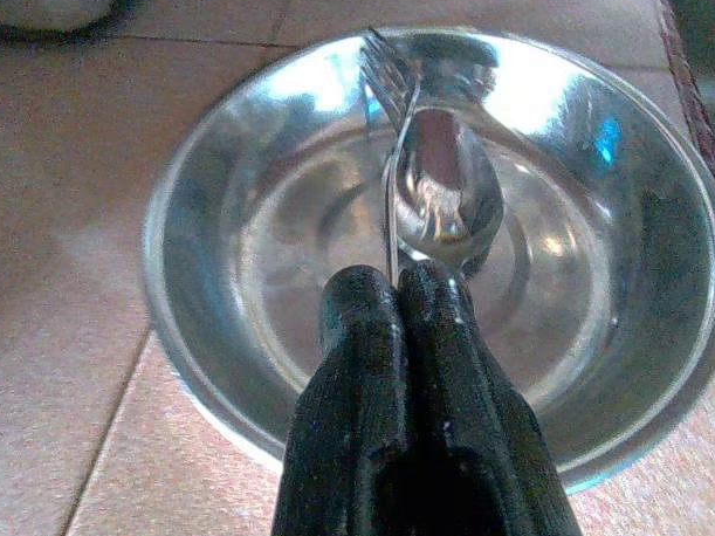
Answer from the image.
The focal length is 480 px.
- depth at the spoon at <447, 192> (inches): 6.2
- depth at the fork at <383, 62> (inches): 6.8
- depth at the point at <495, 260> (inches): 6.3
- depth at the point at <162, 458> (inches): 5.6
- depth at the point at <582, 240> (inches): 6.3
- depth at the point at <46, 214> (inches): 7.6
